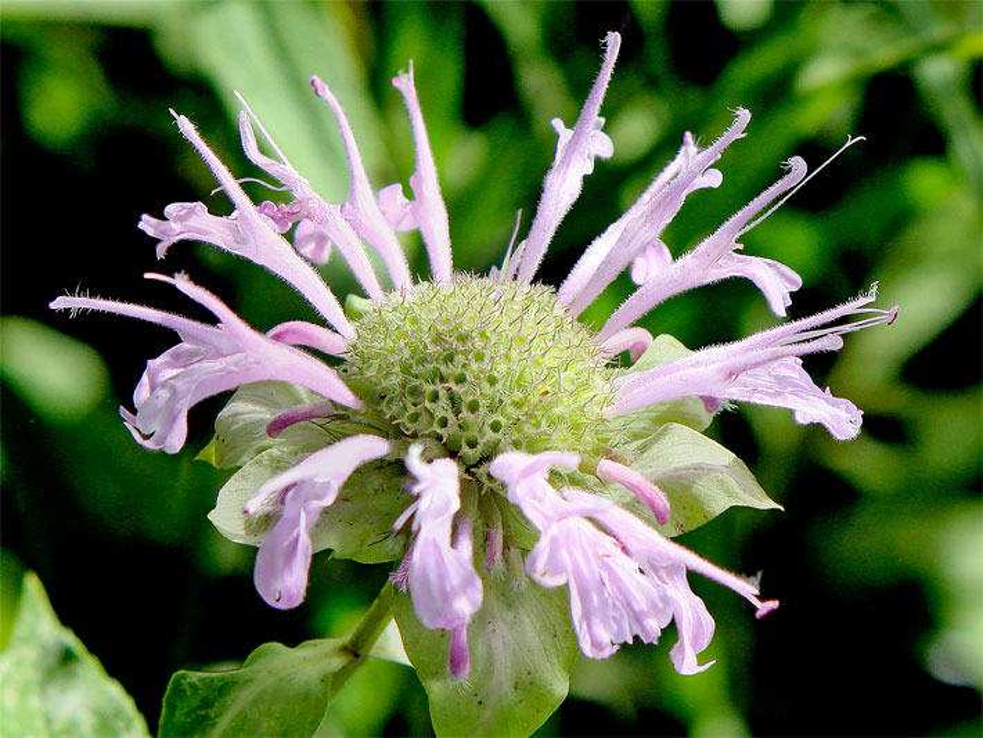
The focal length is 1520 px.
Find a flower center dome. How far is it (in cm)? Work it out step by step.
Position in the image: (481, 369)
Edges: (350, 344), (611, 391)
Apparent size = √((611 − 350)² + (391 − 344)²) = 265 px
Physical size ≈ 1.9 cm
Distance from the camera = focal length × physical size / apparent size = 1520 × 1.9 / 265 = 10.9 cm
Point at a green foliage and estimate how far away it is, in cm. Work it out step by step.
Position in the image: (256, 693)
Edges: (161, 719), (350, 661)
Apparent size = √((350 − 161)² + (719 − 661)²) = 198 px
Physical size ≈ 1.4 cm
Distance from the camera = focal length × physical size / apparent size = 1520 × 1.4 / 198 = 10.7 cm
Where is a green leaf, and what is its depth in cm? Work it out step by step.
Position in the image: (337, 522)
Edges: (218, 499), (398, 517)
Apparent size = √((398 − 218)² + (517 − 499)²) = 181 px
Physical size ≈ 1.2 cm
Distance from the camera = focal length × physical size / apparent size = 1520 × 1.2 / 181 = 10.1 cm
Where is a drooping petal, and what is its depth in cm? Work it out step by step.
Position in the image: (206, 366)
Edges: (51, 305), (337, 374)
Apparent size = √((337 − 51)² + (374 − 305)²) = 294 px
Physical size ≈ 1.9 cm
Distance from the camera = focal length × physical size / apparent size = 1520 × 1.9 / 294 = 9.8 cm
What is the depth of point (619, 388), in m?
0.11
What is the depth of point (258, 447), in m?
0.11
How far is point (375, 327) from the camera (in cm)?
11.2
